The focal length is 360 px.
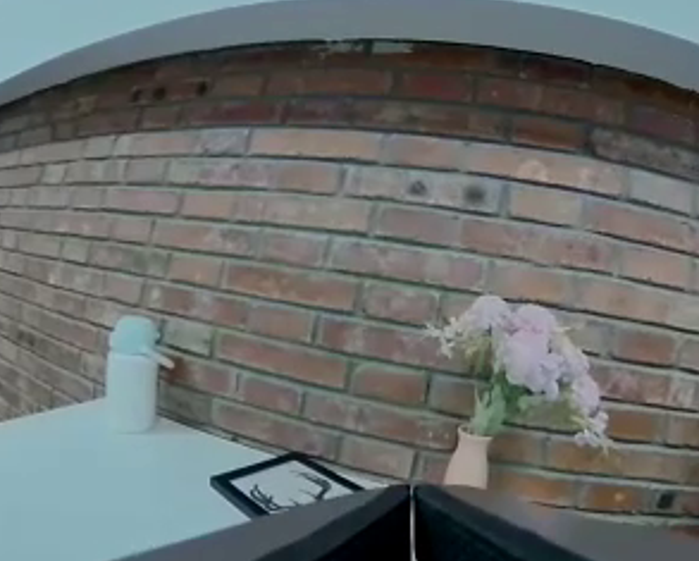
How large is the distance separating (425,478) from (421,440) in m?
0.061

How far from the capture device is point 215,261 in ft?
2.009

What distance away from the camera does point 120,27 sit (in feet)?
1.854

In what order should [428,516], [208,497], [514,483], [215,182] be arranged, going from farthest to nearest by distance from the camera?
[215,182] → [514,483] → [208,497] → [428,516]

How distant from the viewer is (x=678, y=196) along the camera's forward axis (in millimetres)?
402

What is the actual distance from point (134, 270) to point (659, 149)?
93.7 cm

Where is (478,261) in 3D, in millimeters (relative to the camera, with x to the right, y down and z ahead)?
(180, -29, 485)

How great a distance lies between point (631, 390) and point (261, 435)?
57.8cm

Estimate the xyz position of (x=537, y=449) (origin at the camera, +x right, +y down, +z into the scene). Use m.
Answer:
(0.264, 0.241, 0.433)

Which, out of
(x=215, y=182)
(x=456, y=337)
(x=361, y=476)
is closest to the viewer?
(x=456, y=337)

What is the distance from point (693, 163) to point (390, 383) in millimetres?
585

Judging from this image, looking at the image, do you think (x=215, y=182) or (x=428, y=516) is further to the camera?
(x=215, y=182)

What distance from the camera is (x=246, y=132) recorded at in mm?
619

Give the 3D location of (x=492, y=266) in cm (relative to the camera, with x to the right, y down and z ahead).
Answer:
(20.0, -2.2, 47.9)

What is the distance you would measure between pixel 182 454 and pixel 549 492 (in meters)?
0.553

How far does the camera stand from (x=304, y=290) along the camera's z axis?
0.558 meters

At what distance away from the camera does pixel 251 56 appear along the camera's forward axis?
0.635 meters

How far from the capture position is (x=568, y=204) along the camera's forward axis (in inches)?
17.86

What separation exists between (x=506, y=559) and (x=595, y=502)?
545 millimetres

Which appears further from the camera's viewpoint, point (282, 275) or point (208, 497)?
point (282, 275)

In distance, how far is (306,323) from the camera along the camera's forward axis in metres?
0.553

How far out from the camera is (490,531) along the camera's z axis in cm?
6.6
